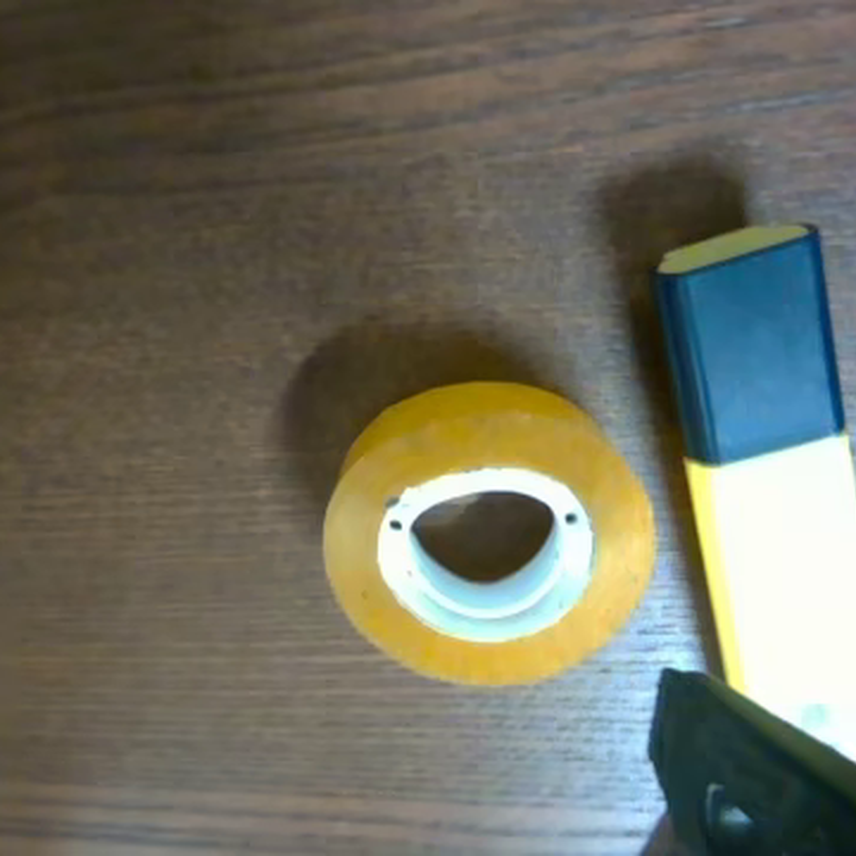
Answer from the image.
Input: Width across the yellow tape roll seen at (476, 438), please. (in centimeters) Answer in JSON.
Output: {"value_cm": 5.6}
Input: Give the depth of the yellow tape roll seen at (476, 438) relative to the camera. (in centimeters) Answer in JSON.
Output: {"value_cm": 12.9}
